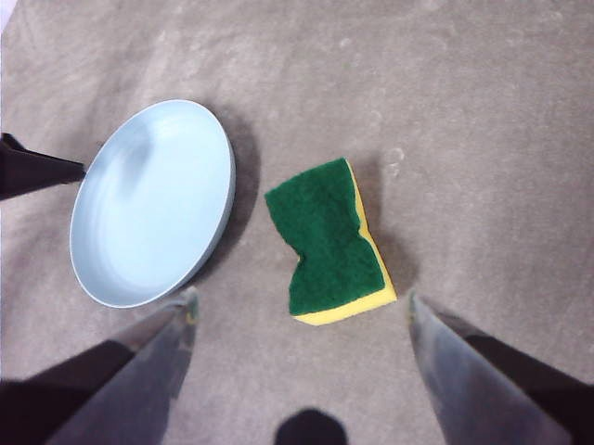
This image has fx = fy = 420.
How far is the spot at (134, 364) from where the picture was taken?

Looks like 8.9 centimetres.

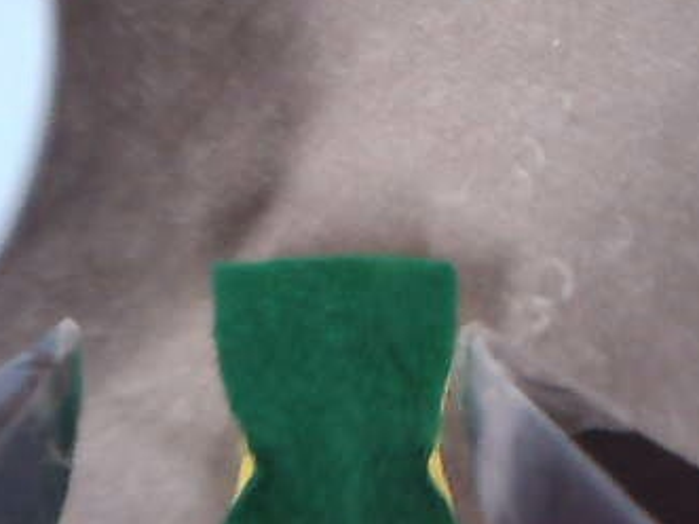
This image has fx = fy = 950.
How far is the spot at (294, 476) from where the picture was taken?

Looks like 24.8 centimetres.

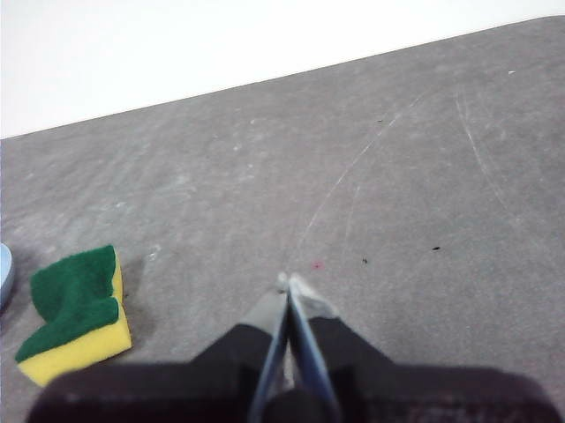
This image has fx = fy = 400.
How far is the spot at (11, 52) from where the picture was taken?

Looks like 70.0 centimetres.

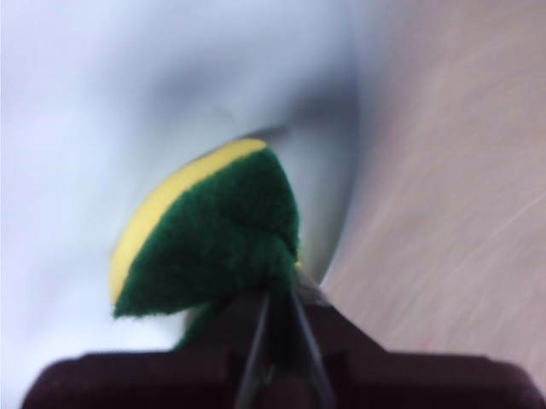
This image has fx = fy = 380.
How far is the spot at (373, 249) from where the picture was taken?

Looks like 24.6 centimetres.

